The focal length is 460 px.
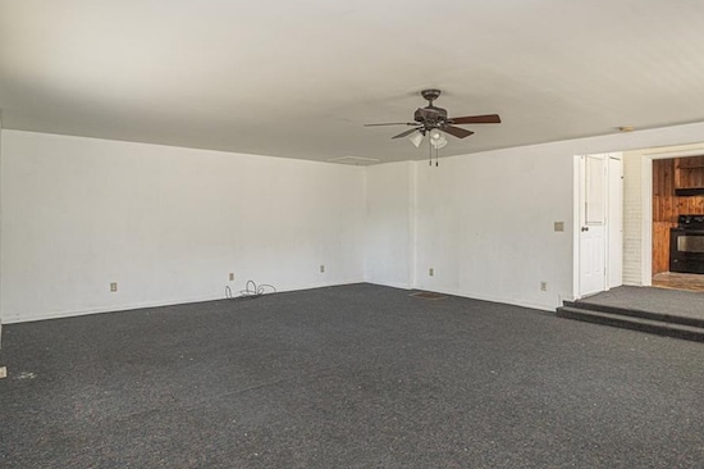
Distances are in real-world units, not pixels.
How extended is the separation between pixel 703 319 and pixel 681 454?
3074mm

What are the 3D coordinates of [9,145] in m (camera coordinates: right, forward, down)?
(-4.08, 5.32, -1.06)

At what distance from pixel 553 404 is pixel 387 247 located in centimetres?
554

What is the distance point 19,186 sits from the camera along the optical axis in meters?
5.39

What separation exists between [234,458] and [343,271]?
6.27 m

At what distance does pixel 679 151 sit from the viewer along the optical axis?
21.7 ft

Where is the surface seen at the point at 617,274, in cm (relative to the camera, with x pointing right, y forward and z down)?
(410, 714, 62)

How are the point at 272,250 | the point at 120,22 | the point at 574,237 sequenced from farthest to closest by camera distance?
the point at 272,250 → the point at 574,237 → the point at 120,22

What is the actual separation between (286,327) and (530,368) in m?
2.67

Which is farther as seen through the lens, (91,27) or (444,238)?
(444,238)

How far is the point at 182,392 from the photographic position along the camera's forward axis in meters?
3.33

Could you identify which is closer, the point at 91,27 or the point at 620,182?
the point at 91,27

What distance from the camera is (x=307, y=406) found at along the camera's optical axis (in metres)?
3.11

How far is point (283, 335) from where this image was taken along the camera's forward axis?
195 inches

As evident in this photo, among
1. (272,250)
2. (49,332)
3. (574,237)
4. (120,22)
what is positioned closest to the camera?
(120,22)

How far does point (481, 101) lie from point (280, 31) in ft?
7.21

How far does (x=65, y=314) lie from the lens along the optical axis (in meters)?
5.70

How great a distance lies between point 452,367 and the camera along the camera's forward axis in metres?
3.92

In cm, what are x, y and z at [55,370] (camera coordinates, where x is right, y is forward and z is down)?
(-247, 378, 113)

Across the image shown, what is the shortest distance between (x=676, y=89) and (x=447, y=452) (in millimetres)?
3397

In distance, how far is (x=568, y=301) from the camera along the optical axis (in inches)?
242

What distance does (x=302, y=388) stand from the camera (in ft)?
11.2

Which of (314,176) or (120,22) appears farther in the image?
(314,176)
